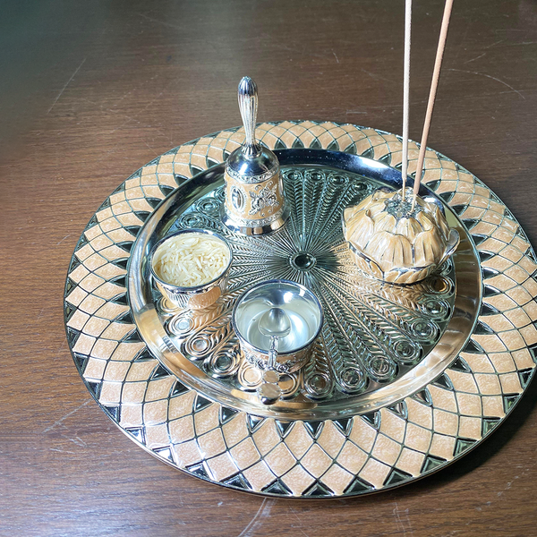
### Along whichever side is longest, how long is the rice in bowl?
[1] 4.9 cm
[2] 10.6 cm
1

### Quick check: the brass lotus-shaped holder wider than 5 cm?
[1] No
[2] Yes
2

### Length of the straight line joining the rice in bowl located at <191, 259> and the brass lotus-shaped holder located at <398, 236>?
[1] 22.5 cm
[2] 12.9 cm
2

